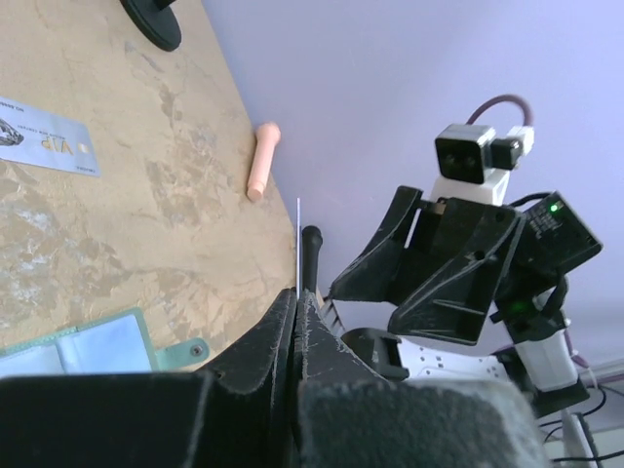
The nearer to the camera, of the spot at pixel x=250, y=119 and the spot at pixel x=167, y=220, is the spot at pixel x=167, y=220.
The spot at pixel x=375, y=37 sits 28.0 inches from the camera.
The z-distance from the camera to the spot at pixel x=54, y=196 is 11.5 inches.
For the spot at pixel x=239, y=77 versus the spot at pixel x=14, y=229, closer to the camera is the spot at pixel x=14, y=229.
